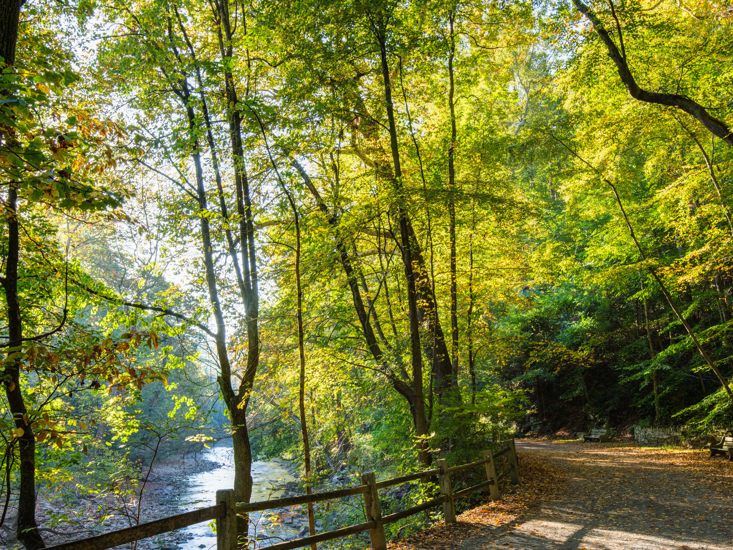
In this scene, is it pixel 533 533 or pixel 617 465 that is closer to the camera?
pixel 533 533

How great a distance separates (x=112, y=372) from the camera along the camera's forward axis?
14.6ft

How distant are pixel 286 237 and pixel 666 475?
33.9ft

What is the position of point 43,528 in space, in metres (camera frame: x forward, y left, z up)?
(6.13, 3.65, -2.89)

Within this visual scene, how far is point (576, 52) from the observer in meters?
13.2

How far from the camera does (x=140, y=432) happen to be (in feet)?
37.0

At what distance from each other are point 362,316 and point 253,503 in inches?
316

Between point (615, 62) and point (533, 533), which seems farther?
point (615, 62)

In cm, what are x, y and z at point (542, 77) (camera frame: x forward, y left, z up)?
(2737, -919, 1017)

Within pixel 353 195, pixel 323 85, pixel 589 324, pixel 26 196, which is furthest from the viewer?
pixel 589 324

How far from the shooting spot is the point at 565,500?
9580 mm

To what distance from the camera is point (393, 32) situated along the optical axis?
10.8 metres

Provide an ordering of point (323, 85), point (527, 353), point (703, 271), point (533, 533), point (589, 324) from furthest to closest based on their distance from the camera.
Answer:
1. point (527, 353)
2. point (589, 324)
3. point (703, 271)
4. point (323, 85)
5. point (533, 533)

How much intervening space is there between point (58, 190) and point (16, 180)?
1.71 ft

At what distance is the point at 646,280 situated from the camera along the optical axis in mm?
17722

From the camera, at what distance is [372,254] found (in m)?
12.5

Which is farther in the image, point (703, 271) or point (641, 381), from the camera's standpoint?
point (641, 381)

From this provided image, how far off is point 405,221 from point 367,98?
3360mm

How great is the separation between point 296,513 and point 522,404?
8.03 metres

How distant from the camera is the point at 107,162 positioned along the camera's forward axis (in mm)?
5616

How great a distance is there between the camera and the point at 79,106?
22.4ft

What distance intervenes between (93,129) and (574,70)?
12056 millimetres

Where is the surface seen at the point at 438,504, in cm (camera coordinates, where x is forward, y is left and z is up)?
(812, -115, -365)
